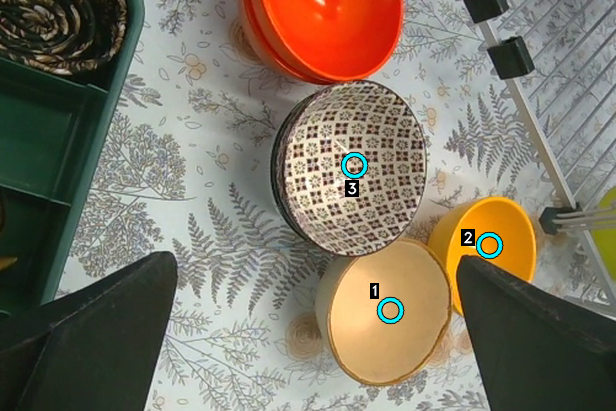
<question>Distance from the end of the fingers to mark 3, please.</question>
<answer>23.0 cm</answer>
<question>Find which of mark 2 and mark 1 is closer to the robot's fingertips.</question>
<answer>Mark 1</answer>
